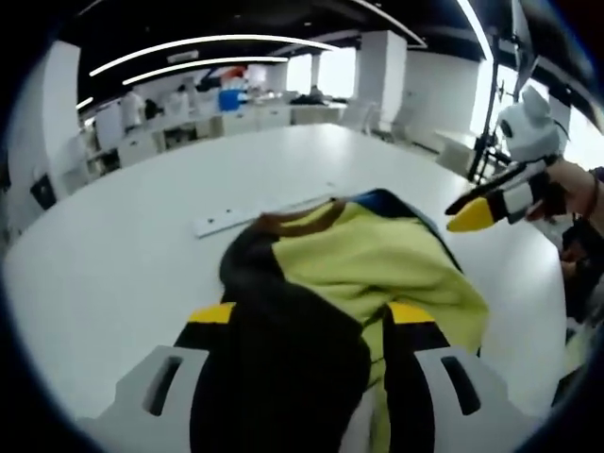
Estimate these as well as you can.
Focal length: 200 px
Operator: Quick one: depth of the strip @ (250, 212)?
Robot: about 29.7 centimetres
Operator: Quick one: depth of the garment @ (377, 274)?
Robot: about 15.8 centimetres
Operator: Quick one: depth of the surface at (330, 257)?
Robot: about 20.0 centimetres
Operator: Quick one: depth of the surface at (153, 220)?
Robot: about 26.9 centimetres
